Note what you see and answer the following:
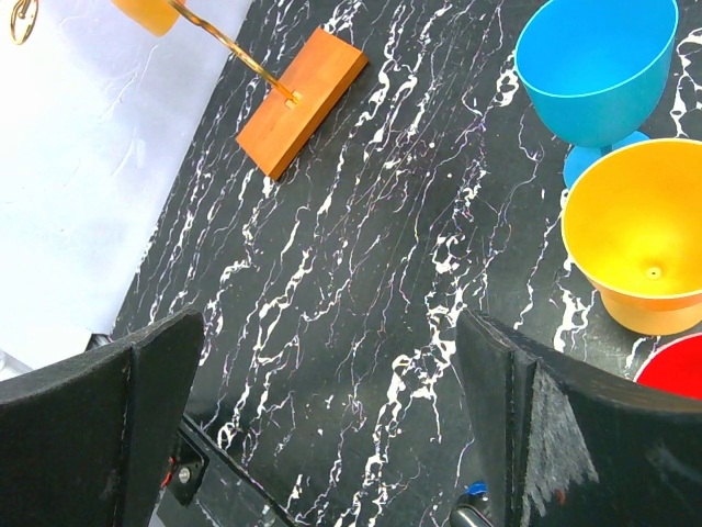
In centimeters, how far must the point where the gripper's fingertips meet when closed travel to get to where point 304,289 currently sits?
40.2

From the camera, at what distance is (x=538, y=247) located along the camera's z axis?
1.310 ft

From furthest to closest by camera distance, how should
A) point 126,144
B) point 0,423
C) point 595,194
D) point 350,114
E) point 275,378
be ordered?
point 126,144 > point 350,114 > point 275,378 > point 595,194 > point 0,423

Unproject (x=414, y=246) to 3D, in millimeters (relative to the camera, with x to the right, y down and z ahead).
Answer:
(68, -23, 475)

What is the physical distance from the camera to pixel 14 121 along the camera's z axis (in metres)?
0.628

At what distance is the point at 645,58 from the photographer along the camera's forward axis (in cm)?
28.2

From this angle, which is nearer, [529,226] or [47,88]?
[529,226]

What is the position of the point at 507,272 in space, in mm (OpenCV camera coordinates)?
(148, 5, 409)

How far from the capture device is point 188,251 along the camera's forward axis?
28.17 inches

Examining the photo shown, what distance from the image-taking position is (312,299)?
1.762 feet

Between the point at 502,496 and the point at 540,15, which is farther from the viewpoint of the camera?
the point at 540,15

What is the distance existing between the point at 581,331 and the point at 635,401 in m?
0.329

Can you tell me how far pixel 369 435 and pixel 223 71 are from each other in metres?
0.702

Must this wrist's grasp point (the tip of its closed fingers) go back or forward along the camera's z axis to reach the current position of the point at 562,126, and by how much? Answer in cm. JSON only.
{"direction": "forward", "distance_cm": 13.9}

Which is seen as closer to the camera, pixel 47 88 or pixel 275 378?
pixel 275 378

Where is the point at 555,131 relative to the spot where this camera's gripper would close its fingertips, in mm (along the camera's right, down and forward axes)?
(153, -113, 154)

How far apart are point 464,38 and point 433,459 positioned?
46.8cm

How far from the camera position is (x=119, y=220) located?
0.775 meters

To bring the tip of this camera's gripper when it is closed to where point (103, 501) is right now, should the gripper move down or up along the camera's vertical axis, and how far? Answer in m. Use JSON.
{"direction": "down", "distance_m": 0.031}

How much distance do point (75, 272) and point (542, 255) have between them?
0.749 metres

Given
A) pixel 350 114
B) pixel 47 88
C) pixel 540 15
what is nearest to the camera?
pixel 540 15

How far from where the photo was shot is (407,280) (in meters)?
0.468

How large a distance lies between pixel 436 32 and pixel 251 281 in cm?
40.6

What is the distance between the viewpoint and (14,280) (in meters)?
0.688

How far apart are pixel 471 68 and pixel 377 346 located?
0.334 m

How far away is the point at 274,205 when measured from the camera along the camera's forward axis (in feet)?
2.039

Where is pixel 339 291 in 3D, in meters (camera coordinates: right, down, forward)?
(-0.015, 0.028, 0.516)
